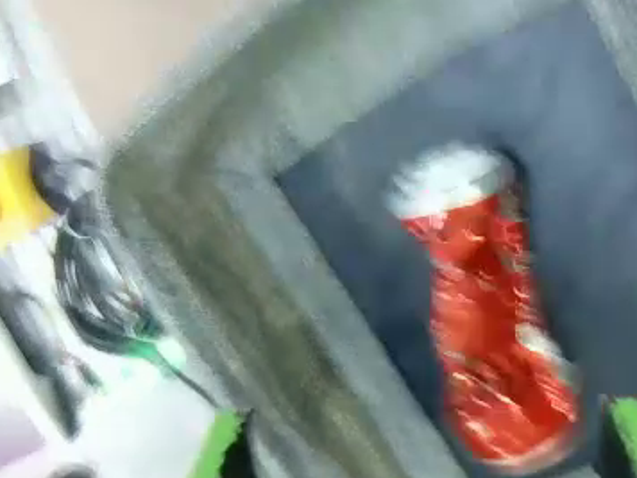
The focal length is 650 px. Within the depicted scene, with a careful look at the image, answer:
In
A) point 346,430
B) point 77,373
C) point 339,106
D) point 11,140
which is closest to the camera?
point 339,106

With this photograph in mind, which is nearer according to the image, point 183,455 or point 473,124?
point 473,124

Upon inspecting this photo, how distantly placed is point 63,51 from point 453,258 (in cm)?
25.6

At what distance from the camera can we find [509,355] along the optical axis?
251mm

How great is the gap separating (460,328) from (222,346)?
3.89 inches

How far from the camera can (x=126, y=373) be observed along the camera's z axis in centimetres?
57.3

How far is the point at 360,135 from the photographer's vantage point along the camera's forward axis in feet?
0.921

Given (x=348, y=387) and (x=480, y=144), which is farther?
(x=348, y=387)

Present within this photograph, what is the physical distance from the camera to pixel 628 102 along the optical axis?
226mm

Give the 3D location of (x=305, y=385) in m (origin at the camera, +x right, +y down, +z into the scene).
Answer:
(-0.007, 0.069, 0.303)

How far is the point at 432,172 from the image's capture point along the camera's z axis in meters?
0.260

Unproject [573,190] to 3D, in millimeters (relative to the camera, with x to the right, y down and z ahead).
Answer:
(103, -20, 248)

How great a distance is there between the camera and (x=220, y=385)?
262mm

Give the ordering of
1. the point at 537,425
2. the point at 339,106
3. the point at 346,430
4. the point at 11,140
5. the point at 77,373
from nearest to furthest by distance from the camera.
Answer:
1. the point at 537,425
2. the point at 339,106
3. the point at 346,430
4. the point at 11,140
5. the point at 77,373

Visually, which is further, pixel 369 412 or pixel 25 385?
pixel 25 385

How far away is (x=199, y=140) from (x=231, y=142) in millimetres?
19

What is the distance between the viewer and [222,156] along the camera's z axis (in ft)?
0.978

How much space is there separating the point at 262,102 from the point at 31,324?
1.624ft

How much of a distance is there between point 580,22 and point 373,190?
116 millimetres

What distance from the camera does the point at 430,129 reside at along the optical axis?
0.873 feet

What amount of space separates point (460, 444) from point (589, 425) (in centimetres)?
6.8

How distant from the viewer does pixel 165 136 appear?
25.3 cm

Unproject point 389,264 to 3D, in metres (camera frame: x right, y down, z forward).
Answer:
(0.032, 0.012, 0.297)
